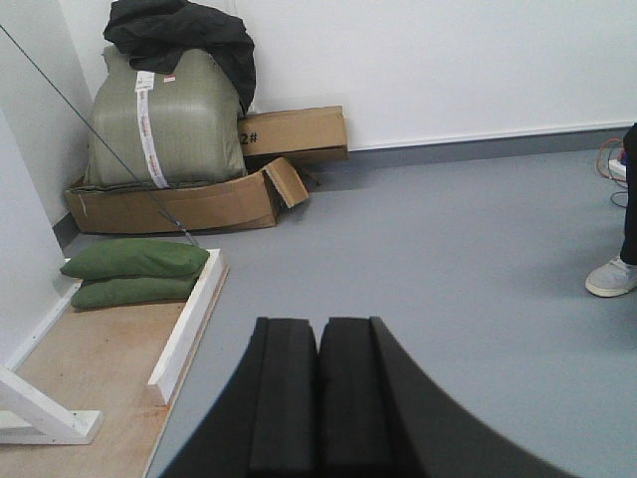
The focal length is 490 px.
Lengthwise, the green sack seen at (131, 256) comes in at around 0.46 m.
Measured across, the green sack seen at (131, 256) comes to 0.13 m.
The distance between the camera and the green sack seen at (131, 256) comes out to 1.64 m.
